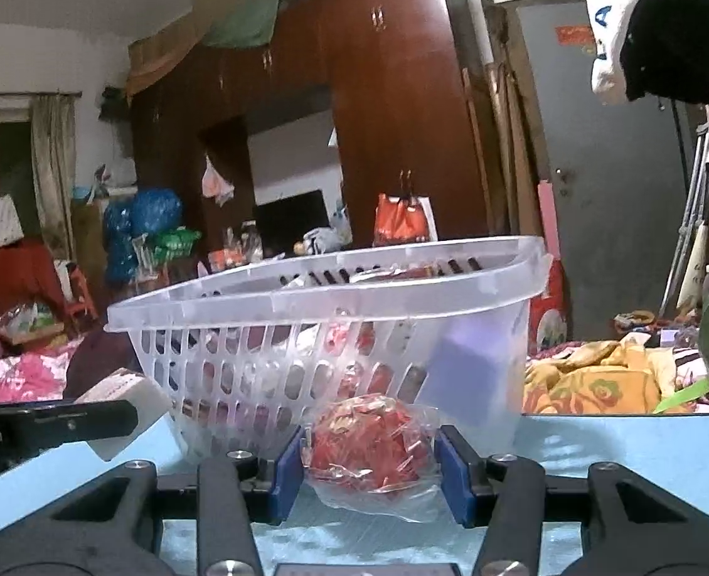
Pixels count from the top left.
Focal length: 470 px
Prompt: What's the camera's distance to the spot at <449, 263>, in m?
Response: 0.365 m

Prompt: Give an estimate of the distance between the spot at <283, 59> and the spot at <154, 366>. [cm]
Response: 278.3 cm

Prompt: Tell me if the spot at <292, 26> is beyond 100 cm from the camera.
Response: Yes

